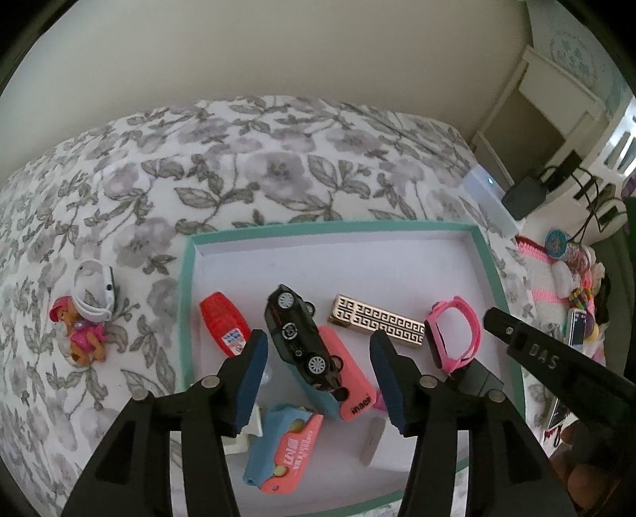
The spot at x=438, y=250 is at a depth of 24 centimetres.
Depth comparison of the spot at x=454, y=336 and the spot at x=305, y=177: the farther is the spot at x=305, y=177.
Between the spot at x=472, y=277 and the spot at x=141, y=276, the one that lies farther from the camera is the spot at x=472, y=277.
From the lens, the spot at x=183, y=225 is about 21 centimetres away.
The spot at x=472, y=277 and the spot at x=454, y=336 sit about 8 centimetres from each other.
